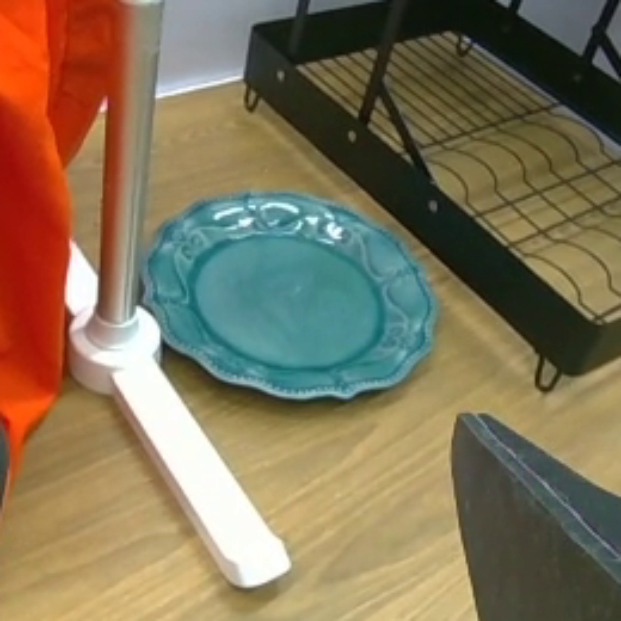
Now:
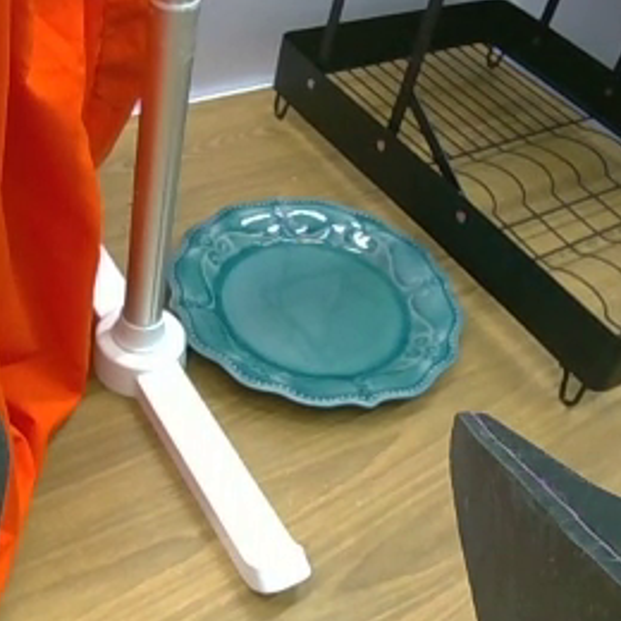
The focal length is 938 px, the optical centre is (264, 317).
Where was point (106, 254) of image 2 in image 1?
[77, 251]
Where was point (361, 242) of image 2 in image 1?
[335, 233]
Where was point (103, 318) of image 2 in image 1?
[77, 316]
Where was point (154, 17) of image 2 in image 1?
[118, 12]
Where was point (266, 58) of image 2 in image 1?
[234, 51]
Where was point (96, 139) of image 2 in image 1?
[64, 136]
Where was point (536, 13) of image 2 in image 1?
[504, 0]
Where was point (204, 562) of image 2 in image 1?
[183, 558]
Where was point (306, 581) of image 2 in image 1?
[287, 574]
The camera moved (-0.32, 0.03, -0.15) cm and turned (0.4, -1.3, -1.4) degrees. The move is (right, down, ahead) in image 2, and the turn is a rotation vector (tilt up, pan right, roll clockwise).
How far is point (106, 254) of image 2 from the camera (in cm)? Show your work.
Match in image 1: (77, 251)
Lens distortion: small
Without the rotation = (77, 251) rotated by (-0.4, 1.3, 1.4) degrees = (101, 254)
Shift in x = 101 - 106 = -5 px, too small to triangulate
Depth by eye: about 64.0 cm
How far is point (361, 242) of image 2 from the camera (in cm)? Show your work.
Match in image 1: (335, 233)
Lens distortion: small
Without the rotation = (335, 233) rotated by (-0.4, 1.3, 1.4) degrees = (358, 241)
Shift in x = 358 - 361 = -3 px, too small to triangulate
Depth by eye: about 70.2 cm
